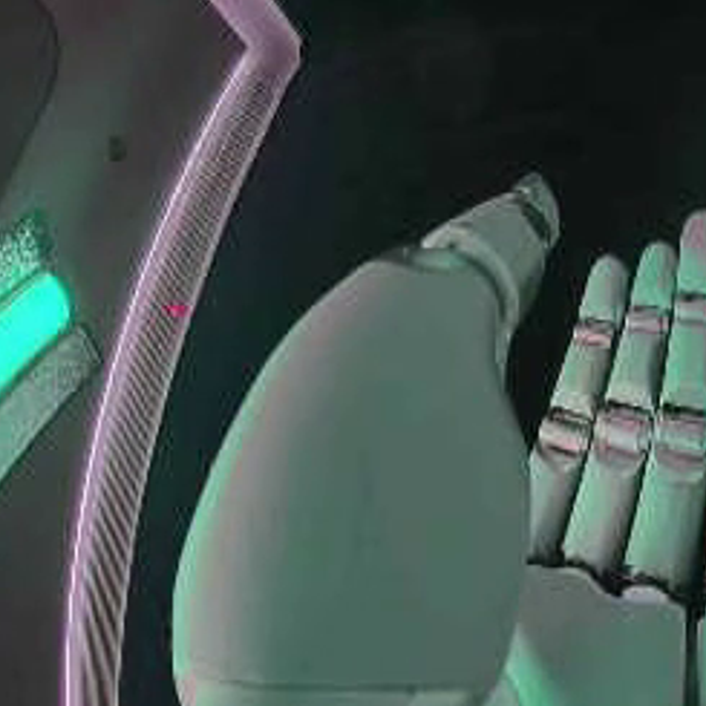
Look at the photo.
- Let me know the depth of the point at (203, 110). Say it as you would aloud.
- forty-seven inches
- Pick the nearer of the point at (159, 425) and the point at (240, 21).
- the point at (159, 425)
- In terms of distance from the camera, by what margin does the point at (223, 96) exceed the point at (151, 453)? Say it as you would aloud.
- ten inches
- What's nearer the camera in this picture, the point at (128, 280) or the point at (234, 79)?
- the point at (128, 280)
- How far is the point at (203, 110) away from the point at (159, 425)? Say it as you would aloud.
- thirty-one inches
